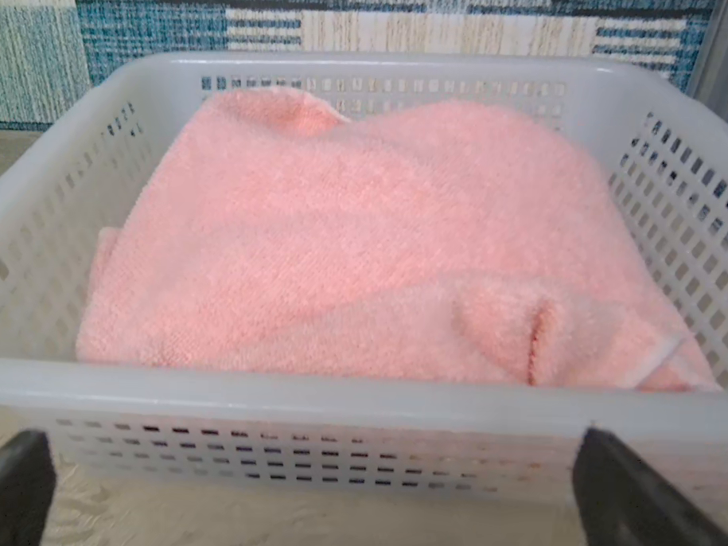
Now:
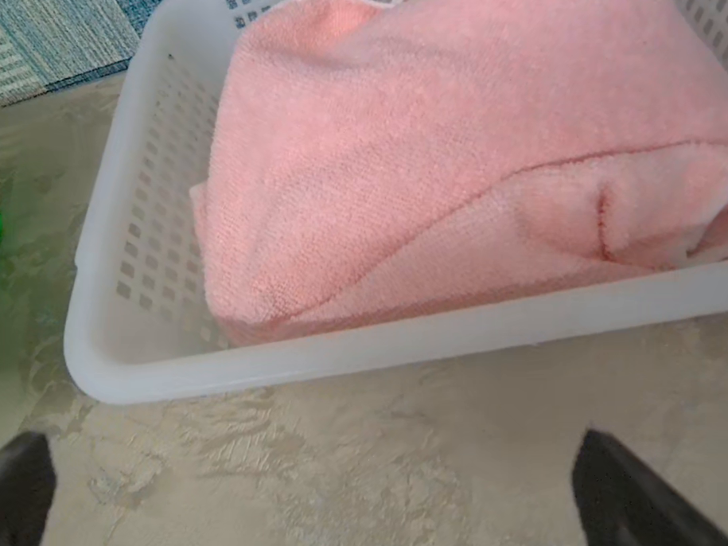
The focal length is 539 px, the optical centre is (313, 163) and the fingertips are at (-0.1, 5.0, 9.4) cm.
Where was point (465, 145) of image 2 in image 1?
[412, 233]
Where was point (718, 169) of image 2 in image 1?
[644, 336]
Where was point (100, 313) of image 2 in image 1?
out of view
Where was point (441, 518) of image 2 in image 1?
out of view
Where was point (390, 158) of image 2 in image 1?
[334, 226]
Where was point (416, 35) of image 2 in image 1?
[382, 134]
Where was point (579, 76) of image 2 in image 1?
[527, 209]
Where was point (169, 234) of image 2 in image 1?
[61, 262]
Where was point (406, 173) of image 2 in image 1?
[347, 243]
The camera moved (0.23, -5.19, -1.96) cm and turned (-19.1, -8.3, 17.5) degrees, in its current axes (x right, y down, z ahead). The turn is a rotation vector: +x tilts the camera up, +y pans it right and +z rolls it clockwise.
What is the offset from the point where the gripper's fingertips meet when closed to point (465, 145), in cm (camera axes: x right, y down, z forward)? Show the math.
Same point in image 1: (412, 233)
Lens distortion: small
Without the rotation = (412, 233) rotated by (19.1, 8.3, -17.5) degrees = (488, 5)
Disparity in y = 5 - 145 = -140 px
Pixels from centre = 5 - 163 = -158 px
Depth = (focal length · move down - pixels from centre · move ahead) / disparity = (539 · (-5.19) - (-158) · (-1.96)) / (-140) = (-2797.41 - 309.68) / (-140) = -3107.09 / (-140) = 22.2 cm
Right of the camera = (x - centre x) · depth / focal length = (465 - 313) · 22.2 / 539 = 6.3 cm
Down from the camera = (y - centre y) · depth / focal length = (145 - 163) · 22.2 / 539 = -0.7 cm
From the fingertips = (right, down, depth) - fingertips = (6.3, -0.7, 22.2) - (-0.1, 5.0, 9.4) = (6.4, -5.7, 12.8) cm
Between the fingers? no
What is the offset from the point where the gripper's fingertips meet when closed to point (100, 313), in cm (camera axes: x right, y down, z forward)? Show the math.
Same point in image 1: out of view, so can't triangulate
Depth ≈ 23.1 cm
Right of the camera ≈ -9.2 cm
Down from the camera ≈ 6.0 cm
From the fingertips = (right, down, depth) - fingertips = (-9.2, 6.0, 23.1) - (-0.1, 5.0, 9.4) = (-9.1, 1.0, 13.7) cm
Between the fingers? no
